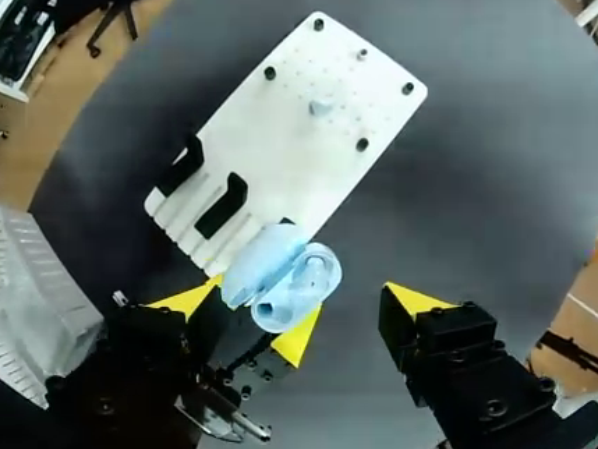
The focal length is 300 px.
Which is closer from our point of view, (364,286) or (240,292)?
(240,292)

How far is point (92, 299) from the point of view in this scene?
12.43 inches

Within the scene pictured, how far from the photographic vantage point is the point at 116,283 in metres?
0.310

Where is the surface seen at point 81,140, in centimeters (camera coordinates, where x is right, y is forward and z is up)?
(-29.7, 30.9, 10.1)

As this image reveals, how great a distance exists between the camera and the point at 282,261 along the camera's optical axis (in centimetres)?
13.3

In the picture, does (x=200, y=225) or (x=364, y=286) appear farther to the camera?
(x=364, y=286)

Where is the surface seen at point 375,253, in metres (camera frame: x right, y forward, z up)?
(0.075, 0.284, -0.029)

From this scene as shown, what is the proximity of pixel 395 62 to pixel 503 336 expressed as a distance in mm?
351

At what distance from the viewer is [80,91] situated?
1.092 metres

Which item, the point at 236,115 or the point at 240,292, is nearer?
the point at 240,292

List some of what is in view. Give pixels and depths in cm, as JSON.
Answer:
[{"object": "case", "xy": [285, 279], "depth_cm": 13.4}]

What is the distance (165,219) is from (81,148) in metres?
0.177

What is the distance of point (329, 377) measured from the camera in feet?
0.967

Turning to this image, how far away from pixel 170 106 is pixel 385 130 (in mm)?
238

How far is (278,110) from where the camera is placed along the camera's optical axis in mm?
279

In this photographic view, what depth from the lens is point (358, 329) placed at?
0.289 meters

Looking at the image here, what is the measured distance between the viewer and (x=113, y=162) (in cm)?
30.4

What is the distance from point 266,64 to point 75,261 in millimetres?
353
